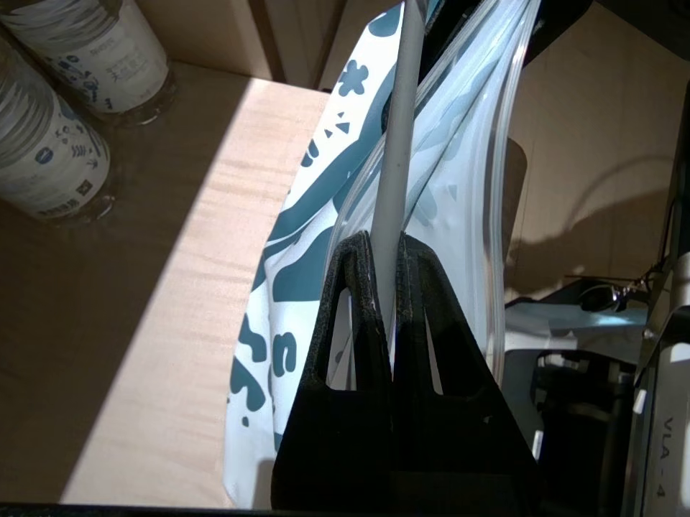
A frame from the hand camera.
Which one's nearer, the point at 663,378 or the point at 37,215?
the point at 37,215
Which one's nearer, the point at 7,69 or the point at 225,156?
the point at 7,69
I'd like the distance from the camera to the point at 151,73. [centimetres]
approx. 31.0 centimeters
What's the camera depth reading for the point at 187,154, in centimetres?
approx. 32.9 centimeters
What depth does the camera see the point at 261,30 at, in centimetres?
approx. 30.5 centimeters
